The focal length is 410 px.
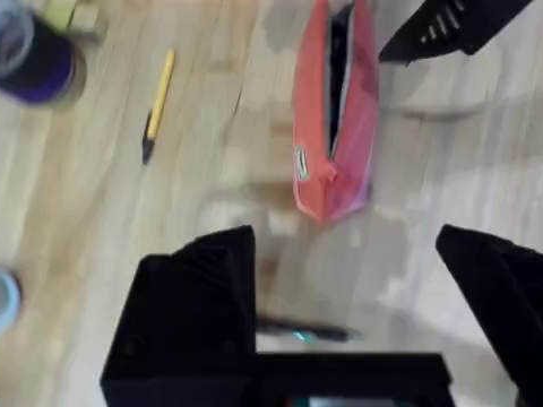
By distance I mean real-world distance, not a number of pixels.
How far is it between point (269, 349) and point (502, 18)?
37.6 cm

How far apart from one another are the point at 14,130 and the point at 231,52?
11.49 inches

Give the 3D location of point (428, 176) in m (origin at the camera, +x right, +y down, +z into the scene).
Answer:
(0.176, -0.030, 0.472)

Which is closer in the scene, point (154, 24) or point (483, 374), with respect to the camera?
point (483, 374)

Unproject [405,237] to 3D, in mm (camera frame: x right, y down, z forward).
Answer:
(150, 39, 469)

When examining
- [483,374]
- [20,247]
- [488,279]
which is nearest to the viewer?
[488,279]

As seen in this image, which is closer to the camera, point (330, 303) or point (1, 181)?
point (330, 303)

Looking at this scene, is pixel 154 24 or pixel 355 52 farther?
pixel 154 24

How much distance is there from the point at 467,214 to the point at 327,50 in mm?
238

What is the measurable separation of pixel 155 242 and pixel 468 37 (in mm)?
377

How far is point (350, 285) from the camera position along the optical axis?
470 millimetres

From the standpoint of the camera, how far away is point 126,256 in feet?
1.602

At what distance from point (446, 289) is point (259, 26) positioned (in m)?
0.372

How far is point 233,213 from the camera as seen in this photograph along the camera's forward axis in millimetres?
483

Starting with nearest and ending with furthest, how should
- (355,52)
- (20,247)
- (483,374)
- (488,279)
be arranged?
1. (488,279)
2. (355,52)
3. (483,374)
4. (20,247)

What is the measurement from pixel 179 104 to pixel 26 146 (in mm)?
203

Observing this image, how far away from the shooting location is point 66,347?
0.486 metres

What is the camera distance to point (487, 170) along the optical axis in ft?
1.536

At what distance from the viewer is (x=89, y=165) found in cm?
49.9

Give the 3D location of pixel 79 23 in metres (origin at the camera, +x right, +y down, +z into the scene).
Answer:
(-0.228, -0.214, 0.481)

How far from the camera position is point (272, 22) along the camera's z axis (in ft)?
1.625

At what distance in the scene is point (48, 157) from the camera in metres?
0.503

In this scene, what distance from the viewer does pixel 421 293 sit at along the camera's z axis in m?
0.465
